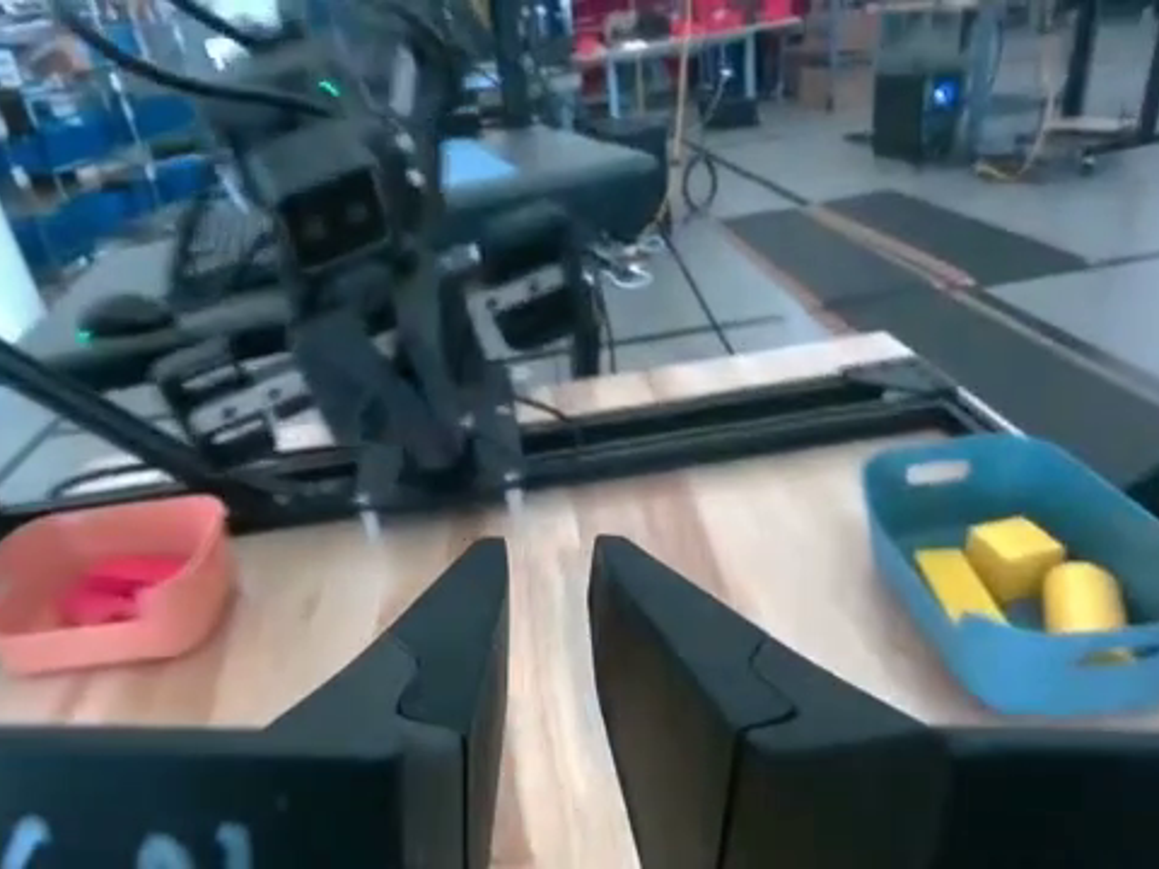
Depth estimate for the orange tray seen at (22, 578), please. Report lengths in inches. 20
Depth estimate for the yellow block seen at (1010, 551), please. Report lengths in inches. 15
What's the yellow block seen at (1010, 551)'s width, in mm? 37
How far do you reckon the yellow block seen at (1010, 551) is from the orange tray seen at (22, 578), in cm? 58
